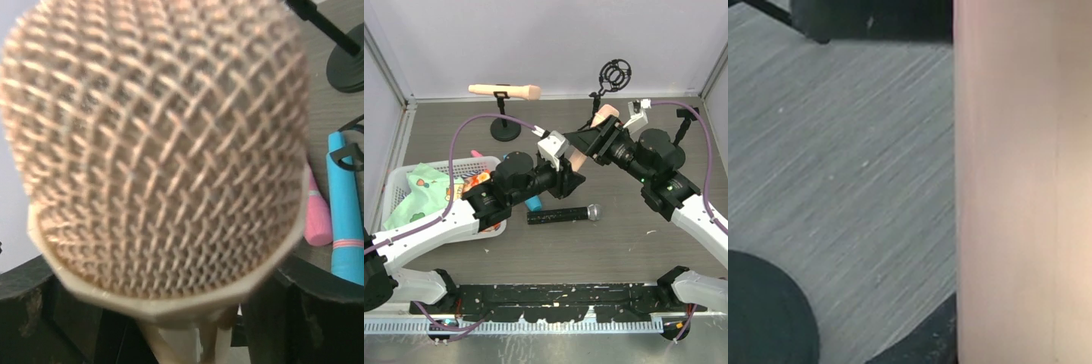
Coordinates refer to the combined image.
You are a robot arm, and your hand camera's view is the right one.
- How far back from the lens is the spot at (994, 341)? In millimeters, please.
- ~95 millimeters.
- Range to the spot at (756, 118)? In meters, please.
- ~0.468 meters.
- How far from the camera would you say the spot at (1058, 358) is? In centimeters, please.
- ~9.0 centimeters.
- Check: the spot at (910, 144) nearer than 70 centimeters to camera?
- Yes.
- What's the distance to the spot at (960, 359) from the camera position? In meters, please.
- ~0.103 meters.
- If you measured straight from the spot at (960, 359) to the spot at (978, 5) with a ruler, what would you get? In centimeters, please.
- ~5.0 centimeters.
